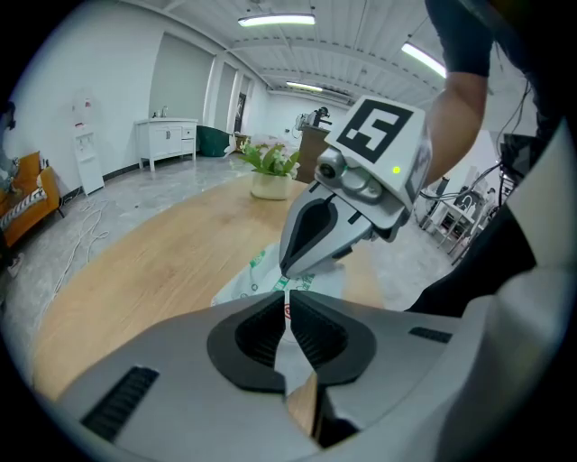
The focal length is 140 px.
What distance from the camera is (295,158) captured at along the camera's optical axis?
1.299 ft

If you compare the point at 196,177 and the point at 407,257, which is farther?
the point at 196,177

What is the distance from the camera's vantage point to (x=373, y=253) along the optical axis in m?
1.115

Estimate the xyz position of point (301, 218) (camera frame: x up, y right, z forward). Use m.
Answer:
(0.008, 0.016, 0.149)

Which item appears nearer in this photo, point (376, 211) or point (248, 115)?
point (376, 211)

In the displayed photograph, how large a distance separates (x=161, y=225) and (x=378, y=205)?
348 mm

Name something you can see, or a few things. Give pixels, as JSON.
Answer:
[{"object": "pack", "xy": [253, 275]}]

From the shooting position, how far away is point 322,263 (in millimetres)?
119

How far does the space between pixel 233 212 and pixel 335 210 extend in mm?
263

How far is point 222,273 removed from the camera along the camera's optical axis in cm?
18.4

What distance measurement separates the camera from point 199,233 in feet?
0.769

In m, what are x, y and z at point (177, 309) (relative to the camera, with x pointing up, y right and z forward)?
(-0.101, -0.133, 0.124)

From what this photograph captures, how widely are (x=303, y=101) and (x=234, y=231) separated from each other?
16.729 feet

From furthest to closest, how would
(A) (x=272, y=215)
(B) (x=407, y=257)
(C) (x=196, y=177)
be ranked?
(C) (x=196, y=177)
(B) (x=407, y=257)
(A) (x=272, y=215)

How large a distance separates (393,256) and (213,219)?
154.8 cm

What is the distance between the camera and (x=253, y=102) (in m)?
3.469

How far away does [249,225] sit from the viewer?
0.962ft

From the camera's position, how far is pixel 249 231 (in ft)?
0.903
